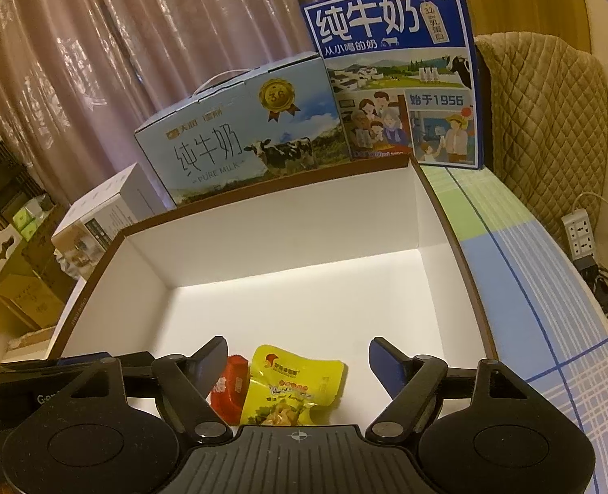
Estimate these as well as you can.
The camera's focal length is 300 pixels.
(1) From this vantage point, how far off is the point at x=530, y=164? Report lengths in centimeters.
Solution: Roughly 45.2 cm
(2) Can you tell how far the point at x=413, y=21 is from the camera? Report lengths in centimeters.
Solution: Roughly 29.0 cm
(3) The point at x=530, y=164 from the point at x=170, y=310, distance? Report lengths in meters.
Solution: Roughly 0.673 m
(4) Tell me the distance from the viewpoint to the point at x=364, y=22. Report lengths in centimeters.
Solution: Roughly 32.1 cm
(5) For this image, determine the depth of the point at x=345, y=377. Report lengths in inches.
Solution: Roughly 9.5 in
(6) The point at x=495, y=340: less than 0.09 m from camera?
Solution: No
